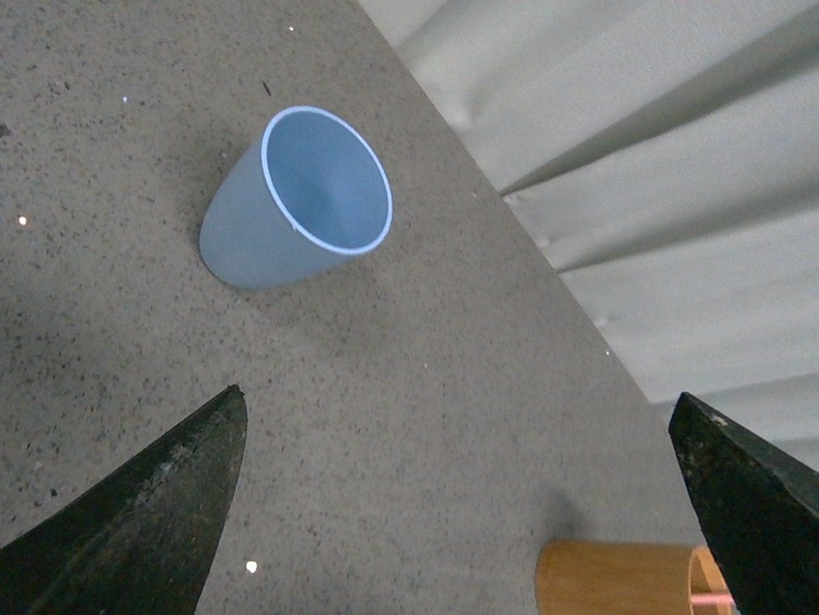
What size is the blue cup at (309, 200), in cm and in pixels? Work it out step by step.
Real span ≈ 11.2 cm
Endpoints: (241, 287), (360, 137)
Span in pixels = √((360 − 241)² + (287 − 137)²) = 191 px
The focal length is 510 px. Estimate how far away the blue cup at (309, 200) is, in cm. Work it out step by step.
Depth = focal length × real span ÷ span in pixels = 510 × 11.2 ÷ 191 = 29.9 cm
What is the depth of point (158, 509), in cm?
7.1
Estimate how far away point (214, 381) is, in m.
0.294
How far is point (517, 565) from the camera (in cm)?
43.7
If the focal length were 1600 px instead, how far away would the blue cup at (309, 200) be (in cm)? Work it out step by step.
Depth = focal length × real span ÷ span in pixels = 1600 × 11.2 ÷ 191 = 93.8 cm
